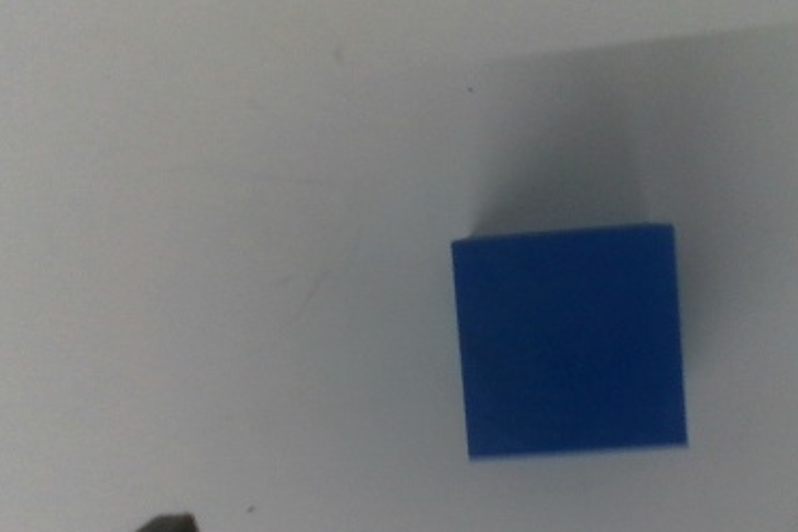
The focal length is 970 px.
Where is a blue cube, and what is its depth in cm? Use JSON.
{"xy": [571, 344], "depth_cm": 19.9}
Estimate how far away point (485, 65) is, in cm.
24.7
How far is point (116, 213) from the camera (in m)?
0.25
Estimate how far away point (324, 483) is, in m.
0.26
